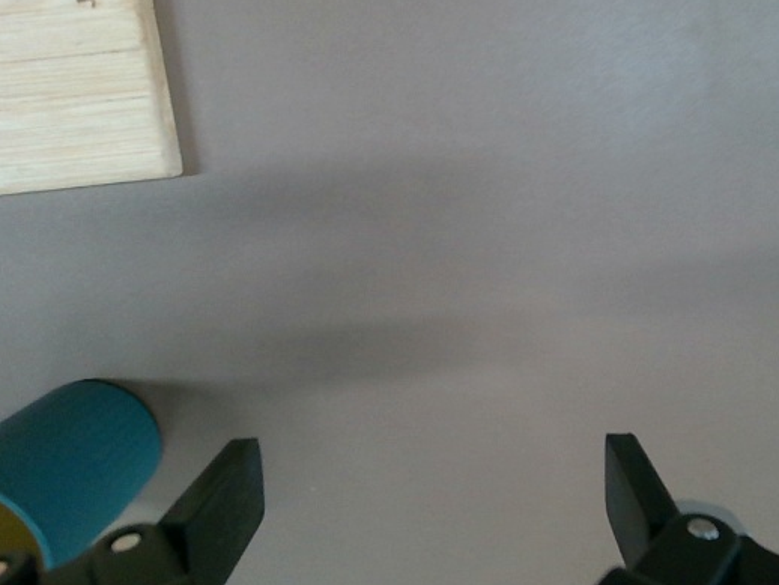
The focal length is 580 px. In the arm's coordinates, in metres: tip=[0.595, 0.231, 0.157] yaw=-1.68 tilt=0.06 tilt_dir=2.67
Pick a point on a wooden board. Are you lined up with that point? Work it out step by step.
Wooden board: at (80, 107)
Going straight down, the gripper lands at: (456, 294)
Offset right in the picture ~ -0.184 m
Offset up in the picture ~ 0.103 m
Picture right, in the arm's axes = (cos(yaw), sin(yaw)) = (cos(-1.68), sin(-1.68)) = (-0.109, -0.994)
Picture up, in the arm's axes = (-sin(yaw), cos(yaw)) = (0.994, -0.109)
Move = offset right * picture right + offset up * picture up = -0.184 * (-0.109, -0.994) + 0.103 * (0.994, -0.109) = (0.122, 0.172) m
New position = tip + move = (0.595, 0.231) + (0.122, 0.172) = (0.717, 0.403) m
Distance to move = sqrt(0.122**2 + 0.172**2) = 0.211 m
Lined up (within 0.02 m)? 0.211 >= 0.02, so no
